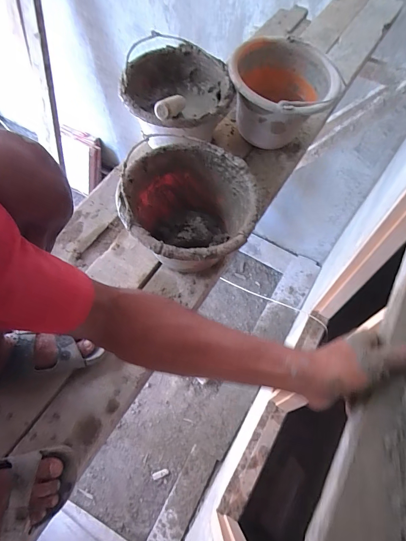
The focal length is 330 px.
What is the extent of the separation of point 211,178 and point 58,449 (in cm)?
55.6

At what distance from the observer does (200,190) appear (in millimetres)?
697

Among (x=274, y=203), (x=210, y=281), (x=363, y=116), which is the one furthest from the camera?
(x=274, y=203)

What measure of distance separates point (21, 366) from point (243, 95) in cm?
71.2

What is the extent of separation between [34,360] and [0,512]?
214 mm

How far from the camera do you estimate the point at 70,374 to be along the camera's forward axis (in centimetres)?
58.9

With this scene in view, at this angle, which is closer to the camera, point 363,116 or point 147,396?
point 363,116

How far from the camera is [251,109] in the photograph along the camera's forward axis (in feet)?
2.510

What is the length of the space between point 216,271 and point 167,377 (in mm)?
2042

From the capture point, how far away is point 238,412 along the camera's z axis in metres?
2.370

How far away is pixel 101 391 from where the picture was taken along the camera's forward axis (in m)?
0.579

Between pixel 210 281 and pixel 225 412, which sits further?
pixel 225 412

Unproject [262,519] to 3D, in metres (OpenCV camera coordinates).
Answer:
(0.341, 1.431, 1.872)

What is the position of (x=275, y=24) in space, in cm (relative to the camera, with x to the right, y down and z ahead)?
(27.2, -92.1, 126.0)

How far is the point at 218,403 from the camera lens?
2.432m

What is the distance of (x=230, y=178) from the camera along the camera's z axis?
65.0cm

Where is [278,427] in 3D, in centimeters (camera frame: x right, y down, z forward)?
(35.3, 73.5, 153.4)

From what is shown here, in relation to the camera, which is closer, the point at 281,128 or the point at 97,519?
the point at 281,128

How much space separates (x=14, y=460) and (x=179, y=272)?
16.55 inches

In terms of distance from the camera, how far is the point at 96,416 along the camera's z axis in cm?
56.1

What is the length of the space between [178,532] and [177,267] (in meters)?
2.115

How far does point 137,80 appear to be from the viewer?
0.837m

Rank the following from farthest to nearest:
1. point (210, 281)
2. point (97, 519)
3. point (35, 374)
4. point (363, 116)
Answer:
point (97, 519)
point (363, 116)
point (210, 281)
point (35, 374)
